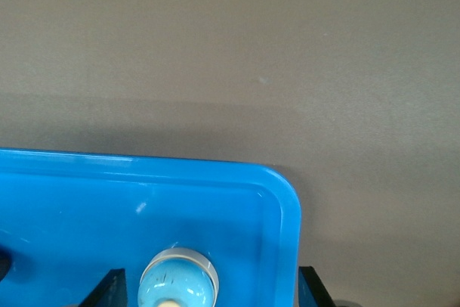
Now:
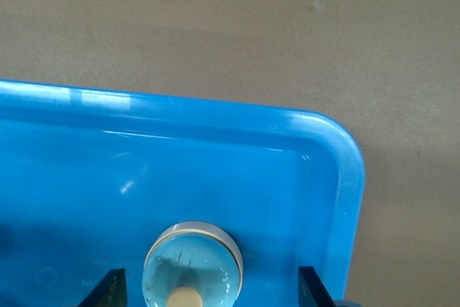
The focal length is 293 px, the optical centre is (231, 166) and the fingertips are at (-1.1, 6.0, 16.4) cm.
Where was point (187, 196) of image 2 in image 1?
[172, 228]
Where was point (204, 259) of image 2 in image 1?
[184, 278]
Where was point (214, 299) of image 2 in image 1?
out of view
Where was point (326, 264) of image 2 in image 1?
[277, 278]
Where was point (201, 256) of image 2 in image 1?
[181, 276]
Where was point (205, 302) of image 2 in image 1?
out of view
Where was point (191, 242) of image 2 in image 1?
[174, 265]
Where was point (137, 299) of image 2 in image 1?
out of view
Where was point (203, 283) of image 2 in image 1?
[183, 297]
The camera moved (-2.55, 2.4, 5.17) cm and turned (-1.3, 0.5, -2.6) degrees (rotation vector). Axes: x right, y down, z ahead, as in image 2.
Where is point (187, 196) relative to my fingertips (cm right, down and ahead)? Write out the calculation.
Match in image 1: (172, 228)
Lens distortion: small
Corrected for the turn = (172, 228) rotated by (1.3, -0.5, 2.6) degrees = (167, 218)
Shift in y = 218 - 196 = 22 px
Pixels from centre = 218 - 166 = 52 px
Depth = (focal length * move down - pixels from centre * move ahead) / shift = (293 * 2.4 - 52 * 5.17) / 22 = (703.2 - 268.84) / 22 = 434.36 / 22 = 19.7 cm
Right of the camera = (x - centre x) * depth / focal length = (187 - 231) * 19.7 / 293 = -3.0 cm
Down from the camera = (y - centre y) * depth / focal length = (196 - 166) * 19.7 / 293 = 2.0 cm
From the fingertips = (right, down, depth) - fingertips = (-3.0, 2.0, 19.7) - (-1.1, 6.0, 16.4) = (-1.9, -4.0, 3.3) cm
Between the fingers? no
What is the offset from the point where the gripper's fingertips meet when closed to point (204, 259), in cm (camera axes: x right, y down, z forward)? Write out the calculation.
Match in image 1: (184, 278)
Lens distortion: small
Corrected for the turn = (184, 278) rotated by (1.3, -0.5, 2.6) degrees = (177, 268)
Shift in x = 177 - 204 = -27 px
Pixels from centre = 177 - 231 = -54 px
Depth = (focal length * move right - pixels from centre * move ahead) / shift = (293 * (-2.55) - (-54) * 5.17) / (-27) = (-747.15 - (-279.18)) / (-27) = -467.97 / (-27) = 17.3 cm
Right of the camera = (x - centre x) * depth / focal length = (204 - 231) * 17.3 / 293 = -1.6 cm
Down from the camera = (y - centre y) * depth / focal length = (259 - 166) * 17.3 / 293 = 5.5 cm
From the fingertips = (right, down, depth) - fingertips = (-1.6, 5.5, 17.3) - (-1.1, 6.0, 16.4) = (-0.5, -0.5, 0.9) cm
Between the fingers? maybe
